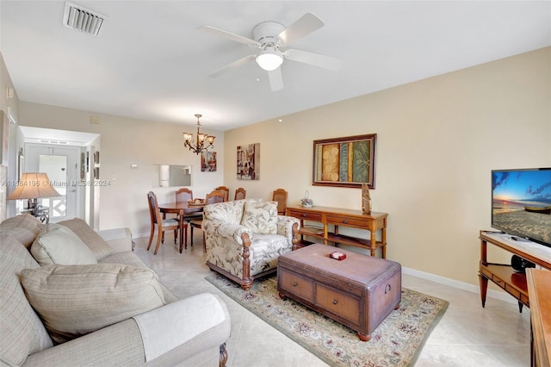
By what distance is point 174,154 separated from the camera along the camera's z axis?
5535 mm

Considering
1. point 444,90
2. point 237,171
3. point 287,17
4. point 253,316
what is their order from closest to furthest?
point 287,17 < point 253,316 < point 444,90 < point 237,171

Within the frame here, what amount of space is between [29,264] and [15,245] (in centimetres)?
13

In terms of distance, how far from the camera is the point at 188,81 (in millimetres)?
3061

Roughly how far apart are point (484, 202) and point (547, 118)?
36.5 inches

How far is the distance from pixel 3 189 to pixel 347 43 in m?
3.78

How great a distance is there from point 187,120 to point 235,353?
451 centimetres

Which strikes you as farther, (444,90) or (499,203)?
(444,90)

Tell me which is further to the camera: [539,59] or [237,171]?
[237,171]

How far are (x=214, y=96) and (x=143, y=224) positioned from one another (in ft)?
10.6

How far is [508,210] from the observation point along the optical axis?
2.14 metres

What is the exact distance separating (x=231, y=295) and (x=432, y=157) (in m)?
2.85

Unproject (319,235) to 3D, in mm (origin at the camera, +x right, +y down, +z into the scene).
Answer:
(669, 786, 3664)

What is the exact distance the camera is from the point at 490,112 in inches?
102

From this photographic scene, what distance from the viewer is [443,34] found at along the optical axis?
6.84 ft

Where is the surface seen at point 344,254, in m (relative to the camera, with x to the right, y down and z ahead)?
(0.69, 0.71, 2.42)

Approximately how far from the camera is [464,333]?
1.97m

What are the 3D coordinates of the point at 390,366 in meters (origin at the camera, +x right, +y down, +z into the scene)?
(0.77, 1.22, 1.62)

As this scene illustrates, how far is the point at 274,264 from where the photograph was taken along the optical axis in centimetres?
303

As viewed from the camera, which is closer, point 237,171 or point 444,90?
point 444,90

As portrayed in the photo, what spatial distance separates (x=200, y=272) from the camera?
317cm

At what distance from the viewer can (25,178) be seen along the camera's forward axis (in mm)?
2920

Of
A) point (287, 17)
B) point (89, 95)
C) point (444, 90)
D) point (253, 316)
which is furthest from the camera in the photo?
point (89, 95)
